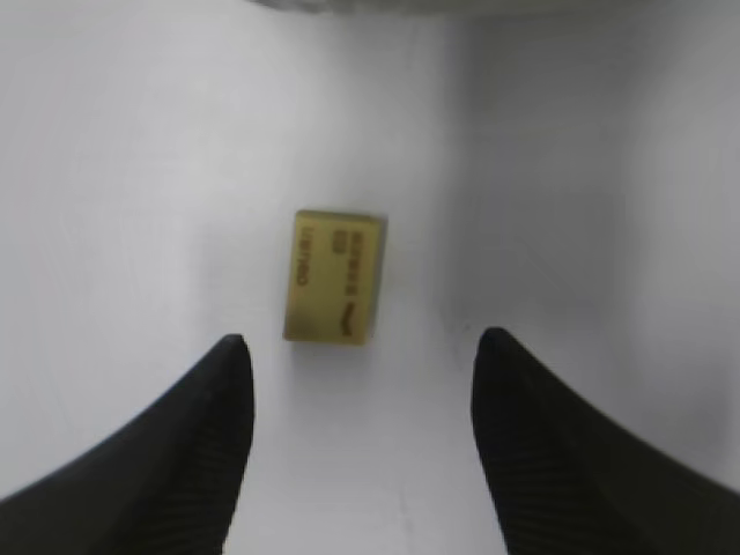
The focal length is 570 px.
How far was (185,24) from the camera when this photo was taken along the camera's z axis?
133mm

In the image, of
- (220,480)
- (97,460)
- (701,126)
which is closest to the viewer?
(97,460)

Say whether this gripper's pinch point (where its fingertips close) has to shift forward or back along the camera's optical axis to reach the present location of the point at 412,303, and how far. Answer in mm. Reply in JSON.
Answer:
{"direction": "forward", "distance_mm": 30}

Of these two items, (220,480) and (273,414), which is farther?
(273,414)

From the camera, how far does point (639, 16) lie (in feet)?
0.452

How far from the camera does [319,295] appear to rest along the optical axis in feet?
0.459

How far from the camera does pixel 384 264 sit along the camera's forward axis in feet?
0.487

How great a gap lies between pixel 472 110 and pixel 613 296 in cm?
6.3

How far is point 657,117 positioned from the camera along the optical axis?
143mm

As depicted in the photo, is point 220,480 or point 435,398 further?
point 435,398

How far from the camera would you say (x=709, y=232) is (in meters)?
0.151

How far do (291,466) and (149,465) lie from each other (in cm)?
9.4

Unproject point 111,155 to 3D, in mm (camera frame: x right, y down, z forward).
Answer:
(-63, -25, 138)

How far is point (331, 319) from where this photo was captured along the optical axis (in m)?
0.142

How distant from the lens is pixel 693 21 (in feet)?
0.455

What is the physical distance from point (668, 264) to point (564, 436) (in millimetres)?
93

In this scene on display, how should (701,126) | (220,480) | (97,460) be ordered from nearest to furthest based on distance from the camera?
(97,460) → (220,480) → (701,126)

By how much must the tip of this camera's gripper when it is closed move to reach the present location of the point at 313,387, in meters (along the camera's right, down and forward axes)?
(-0.015, 0.011, 0.034)

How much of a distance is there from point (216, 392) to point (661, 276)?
0.121 metres

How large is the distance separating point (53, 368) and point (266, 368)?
0.181ft

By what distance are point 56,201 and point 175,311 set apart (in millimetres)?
39

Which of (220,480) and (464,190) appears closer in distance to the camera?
(220,480)

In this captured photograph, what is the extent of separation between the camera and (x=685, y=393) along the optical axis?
0.162m

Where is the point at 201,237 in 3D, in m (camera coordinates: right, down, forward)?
(-0.043, -0.005, 0.144)

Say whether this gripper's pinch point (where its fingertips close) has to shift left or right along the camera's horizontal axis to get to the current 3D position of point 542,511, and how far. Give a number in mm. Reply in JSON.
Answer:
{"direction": "right", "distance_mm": 26}

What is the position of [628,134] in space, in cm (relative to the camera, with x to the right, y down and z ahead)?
(6.5, -3.1, 14.4)

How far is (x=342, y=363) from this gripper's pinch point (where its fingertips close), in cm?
3.4
